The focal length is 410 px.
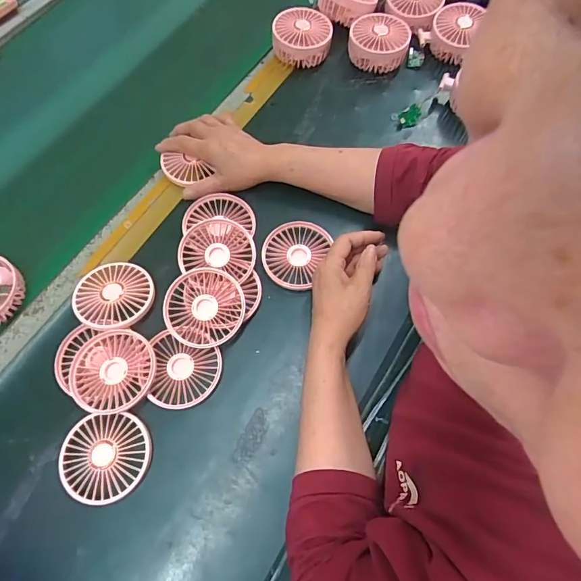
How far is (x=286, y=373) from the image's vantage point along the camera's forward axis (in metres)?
0.458

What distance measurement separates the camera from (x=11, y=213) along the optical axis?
554 millimetres

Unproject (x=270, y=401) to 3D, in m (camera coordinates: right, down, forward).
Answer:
(-0.022, 0.120, 0.446)

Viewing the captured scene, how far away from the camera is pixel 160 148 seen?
1.793ft

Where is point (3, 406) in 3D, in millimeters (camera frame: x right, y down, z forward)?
(-306, 123, 440)

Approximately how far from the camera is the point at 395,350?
47.1 cm

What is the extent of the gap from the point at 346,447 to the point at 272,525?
0.113m

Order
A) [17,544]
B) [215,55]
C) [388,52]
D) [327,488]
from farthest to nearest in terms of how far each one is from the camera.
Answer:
[215,55]
[388,52]
[17,544]
[327,488]

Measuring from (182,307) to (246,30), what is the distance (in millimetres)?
574

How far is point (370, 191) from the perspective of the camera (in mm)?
506

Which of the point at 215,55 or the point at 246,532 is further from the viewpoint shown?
the point at 215,55

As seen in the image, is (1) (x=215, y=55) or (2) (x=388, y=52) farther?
(1) (x=215, y=55)

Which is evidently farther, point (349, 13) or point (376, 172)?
point (349, 13)

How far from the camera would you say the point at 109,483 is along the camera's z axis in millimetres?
405

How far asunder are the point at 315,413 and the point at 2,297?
1.235 feet

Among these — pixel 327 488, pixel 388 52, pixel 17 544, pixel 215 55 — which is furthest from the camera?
pixel 215 55

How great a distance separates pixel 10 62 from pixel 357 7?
0.573 meters

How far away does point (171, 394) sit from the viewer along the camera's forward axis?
44.3 cm

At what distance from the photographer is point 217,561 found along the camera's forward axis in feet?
1.290

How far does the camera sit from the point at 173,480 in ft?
1.371

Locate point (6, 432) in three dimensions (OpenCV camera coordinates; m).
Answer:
(-0.299, 0.149, 0.435)

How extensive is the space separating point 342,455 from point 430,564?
0.172 m

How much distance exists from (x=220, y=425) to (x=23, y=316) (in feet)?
0.867
